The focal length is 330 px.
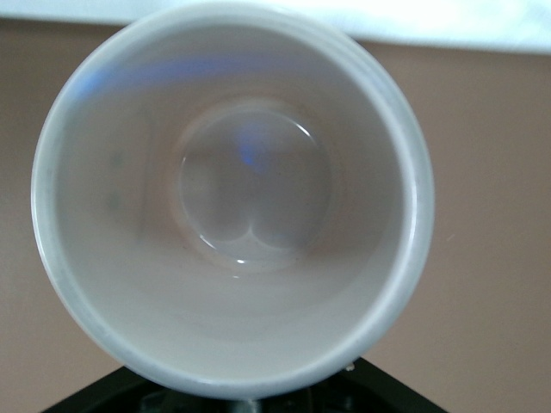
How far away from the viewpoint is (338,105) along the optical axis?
0.12m

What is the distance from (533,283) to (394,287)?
0.533 feet

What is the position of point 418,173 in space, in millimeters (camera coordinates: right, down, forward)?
(48, -12, 112)

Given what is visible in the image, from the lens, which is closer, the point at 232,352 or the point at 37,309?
the point at 232,352

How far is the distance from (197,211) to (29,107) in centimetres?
12.8

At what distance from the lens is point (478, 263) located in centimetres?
19.1

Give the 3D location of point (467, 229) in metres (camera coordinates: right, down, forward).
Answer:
(0.109, 0.012, 0.190)

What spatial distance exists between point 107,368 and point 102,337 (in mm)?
165

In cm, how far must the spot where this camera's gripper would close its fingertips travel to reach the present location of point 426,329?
10.5

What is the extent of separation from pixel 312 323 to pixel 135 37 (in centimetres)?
8.7

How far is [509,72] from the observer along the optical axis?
0.18 meters

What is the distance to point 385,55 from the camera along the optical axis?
7.24 inches

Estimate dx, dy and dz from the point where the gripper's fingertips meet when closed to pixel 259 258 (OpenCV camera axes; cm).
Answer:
(0.2, -3.5, 0.0)

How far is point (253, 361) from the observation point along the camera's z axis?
86 millimetres

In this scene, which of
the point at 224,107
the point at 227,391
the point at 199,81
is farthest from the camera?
the point at 224,107

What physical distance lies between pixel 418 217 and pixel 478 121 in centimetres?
13.0

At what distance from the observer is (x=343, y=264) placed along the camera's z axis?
0.421ft

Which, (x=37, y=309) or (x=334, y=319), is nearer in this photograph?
(x=334, y=319)

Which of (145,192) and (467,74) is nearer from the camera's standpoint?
(145,192)

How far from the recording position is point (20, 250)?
20.0 cm

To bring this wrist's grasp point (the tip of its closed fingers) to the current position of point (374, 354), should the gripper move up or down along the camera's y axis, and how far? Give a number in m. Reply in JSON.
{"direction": "down", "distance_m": 0.028}

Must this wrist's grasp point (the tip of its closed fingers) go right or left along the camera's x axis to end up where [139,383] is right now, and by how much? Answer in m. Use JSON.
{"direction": "left", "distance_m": 0.032}

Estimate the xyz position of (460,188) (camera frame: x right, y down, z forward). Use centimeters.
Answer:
(10.4, -1.1, 18.8)

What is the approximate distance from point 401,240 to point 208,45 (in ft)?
0.23

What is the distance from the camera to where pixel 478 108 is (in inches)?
7.27

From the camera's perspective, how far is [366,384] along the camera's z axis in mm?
99

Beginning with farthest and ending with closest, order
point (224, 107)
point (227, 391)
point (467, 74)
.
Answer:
point (467, 74) → point (224, 107) → point (227, 391)
